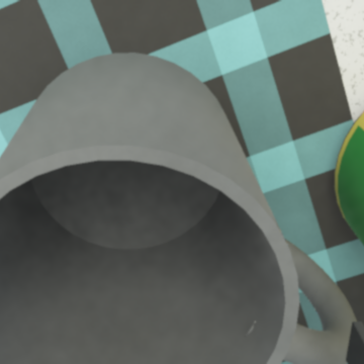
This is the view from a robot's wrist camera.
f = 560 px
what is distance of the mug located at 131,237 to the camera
215 mm

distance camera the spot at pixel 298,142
209 mm

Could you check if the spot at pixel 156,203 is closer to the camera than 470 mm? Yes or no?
yes

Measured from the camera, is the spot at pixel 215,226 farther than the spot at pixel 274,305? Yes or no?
yes

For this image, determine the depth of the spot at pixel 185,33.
190 mm

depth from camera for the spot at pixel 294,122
206 mm

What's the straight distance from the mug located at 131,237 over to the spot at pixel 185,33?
79 mm

